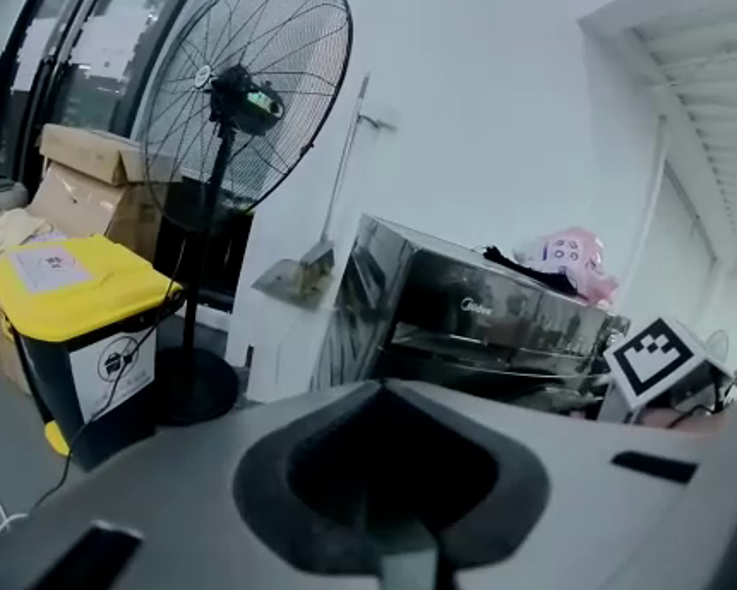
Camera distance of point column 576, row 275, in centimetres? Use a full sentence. The range from the camera to point column 576, row 275 is 49.6 centimetres.
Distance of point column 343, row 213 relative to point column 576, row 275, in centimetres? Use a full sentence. The real-world distance between point column 576, row 275 and point column 343, row 213 is approximately 77.9 centimetres.
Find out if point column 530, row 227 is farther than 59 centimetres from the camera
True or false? true
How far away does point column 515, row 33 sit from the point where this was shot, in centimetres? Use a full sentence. From the lens, point column 515, row 33 is about 73.6 centimetres away.
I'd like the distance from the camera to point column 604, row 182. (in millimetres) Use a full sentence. The depth of point column 604, row 182 is 1105 millimetres.
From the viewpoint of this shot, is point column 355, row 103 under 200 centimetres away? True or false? true
